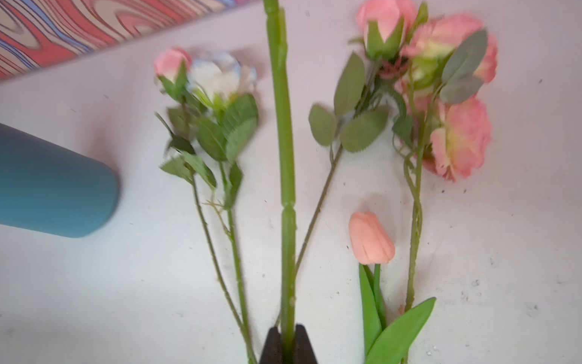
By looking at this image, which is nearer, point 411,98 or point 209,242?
point 411,98

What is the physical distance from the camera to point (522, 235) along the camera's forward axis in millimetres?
218

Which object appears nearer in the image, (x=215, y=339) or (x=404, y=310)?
(x=404, y=310)

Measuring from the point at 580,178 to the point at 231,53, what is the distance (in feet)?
1.32

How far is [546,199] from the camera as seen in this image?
0.22 m

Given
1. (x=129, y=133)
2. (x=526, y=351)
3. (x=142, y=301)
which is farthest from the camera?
(x=129, y=133)

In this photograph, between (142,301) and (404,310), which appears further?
(142,301)

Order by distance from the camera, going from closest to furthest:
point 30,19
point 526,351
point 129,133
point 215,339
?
point 526,351 → point 215,339 → point 129,133 → point 30,19

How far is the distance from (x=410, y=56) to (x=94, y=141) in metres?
0.44

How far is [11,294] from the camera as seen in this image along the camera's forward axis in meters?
0.34

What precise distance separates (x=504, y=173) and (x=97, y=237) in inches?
18.68

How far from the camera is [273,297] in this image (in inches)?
10.00

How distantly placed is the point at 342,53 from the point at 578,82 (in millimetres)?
226

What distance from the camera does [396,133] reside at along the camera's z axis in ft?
0.81

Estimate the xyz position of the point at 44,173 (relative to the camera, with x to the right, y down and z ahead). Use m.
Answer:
(-0.257, -0.007, 0.258)

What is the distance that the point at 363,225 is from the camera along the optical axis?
222 mm

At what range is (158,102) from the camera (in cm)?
37.8

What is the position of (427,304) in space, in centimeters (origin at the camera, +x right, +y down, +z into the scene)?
(10.2, 8.6, 18.7)

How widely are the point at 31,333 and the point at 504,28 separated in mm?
658

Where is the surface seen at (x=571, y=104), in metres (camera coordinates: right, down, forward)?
(0.256, -0.065, 0.241)

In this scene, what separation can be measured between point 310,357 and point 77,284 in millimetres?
384

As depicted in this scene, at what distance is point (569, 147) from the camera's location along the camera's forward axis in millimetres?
230

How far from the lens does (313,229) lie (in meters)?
0.27
